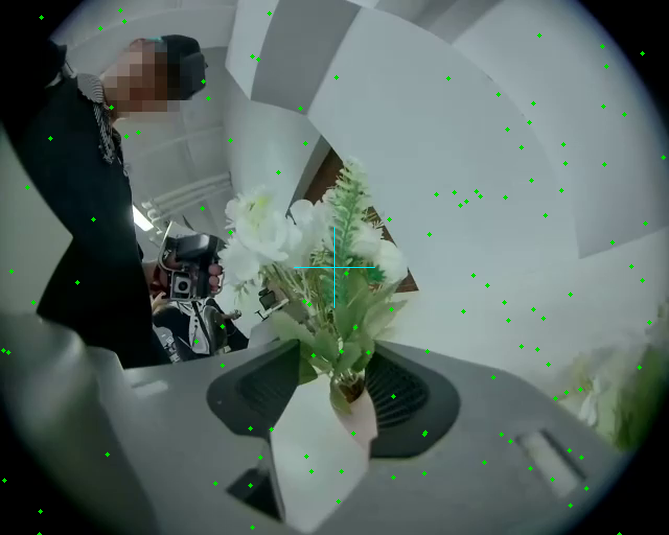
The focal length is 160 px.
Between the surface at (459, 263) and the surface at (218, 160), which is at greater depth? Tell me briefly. The surface at (218, 160) is further away.
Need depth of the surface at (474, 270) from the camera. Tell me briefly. I'd estimate 31.3 centimeters.
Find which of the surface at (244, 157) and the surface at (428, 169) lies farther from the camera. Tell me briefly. The surface at (244, 157), by depth.
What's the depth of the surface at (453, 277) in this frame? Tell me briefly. 36.6 centimeters.
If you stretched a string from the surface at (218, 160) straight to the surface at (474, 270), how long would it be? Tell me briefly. Estimated: 281.3 centimeters.
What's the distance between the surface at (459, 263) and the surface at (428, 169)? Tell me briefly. Looks like 24.6 centimeters.
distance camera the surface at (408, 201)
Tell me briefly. It's roughly 37.7 centimeters from the lens.
